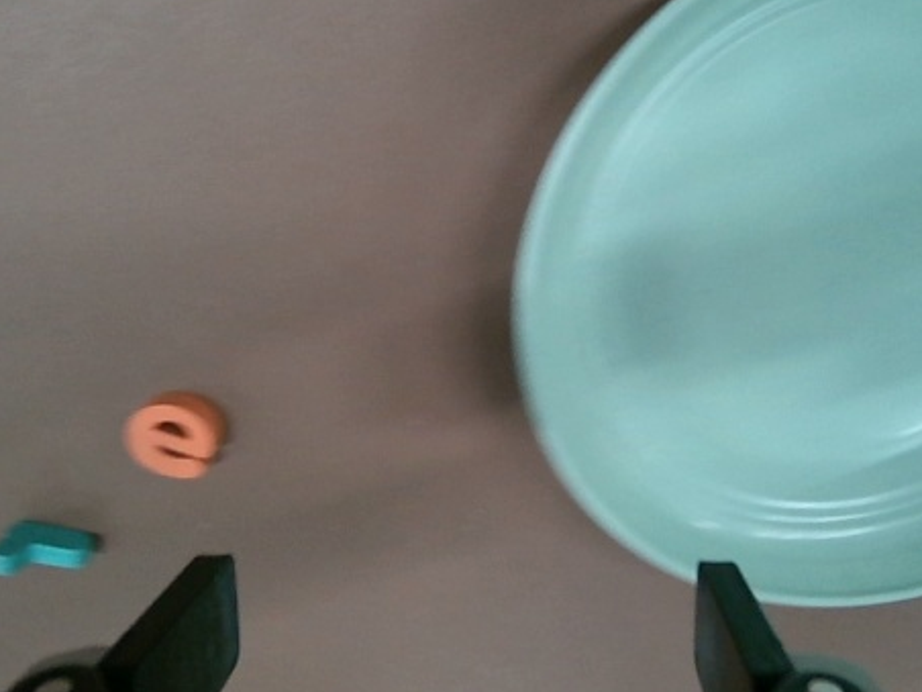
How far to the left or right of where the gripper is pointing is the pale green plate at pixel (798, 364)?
Roughly 9.2 centimeters right for the pale green plate at pixel (798, 364).
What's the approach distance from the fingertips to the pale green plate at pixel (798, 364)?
7.3 centimeters in the pointing direction.
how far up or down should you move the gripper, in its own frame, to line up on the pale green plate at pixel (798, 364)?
For the arm to point straight at the pale green plate at pixel (798, 364), its up/down shift in the end effector's frame is 3.0 centimeters up.
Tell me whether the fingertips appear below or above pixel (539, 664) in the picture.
In the picture, the fingertips are above pixel (539, 664).
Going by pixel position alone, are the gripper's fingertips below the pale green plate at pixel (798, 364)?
Yes.
